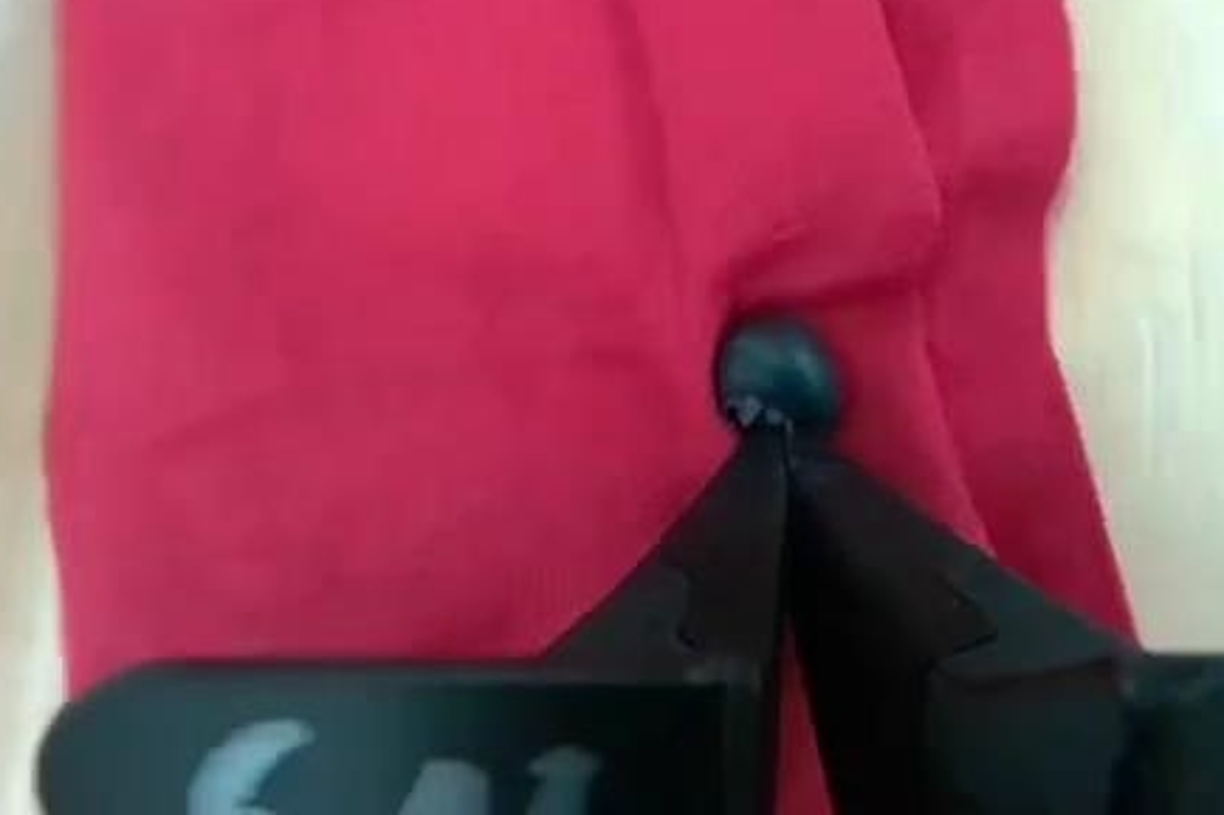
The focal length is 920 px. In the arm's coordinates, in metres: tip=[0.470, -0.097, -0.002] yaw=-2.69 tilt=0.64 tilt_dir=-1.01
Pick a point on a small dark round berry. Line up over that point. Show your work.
Small dark round berry: pixel (774, 376)
Going straight down, the gripper lands at: (776, 480)
Gap right in the picture ≈ 0.000 m
Gap up in the picture ≈ 0.011 m
Picture right, in the arm's axes = (cos(yaw), sin(yaw)) = (cos(-2.69), sin(-2.69)) = (-0.900, -0.436)
Picture up, in the arm's axes = (-sin(yaw), cos(yaw)) = (0.436, -0.900)
Move = gap right × picture right + gap up × picture up = 0.000 × (-0.900, -0.436) + 0.011 × (0.436, -0.900) = (0.005, -0.010) m
New position = tip + move = (0.470, -0.097) + (0.005, -0.010) = (0.475, -0.107) m
Distance to move = √(0.005² + (-0.010)²) = 0.011 m
Lined up before moving (within 0.02 m)? 0.011 < 0.02, so yes
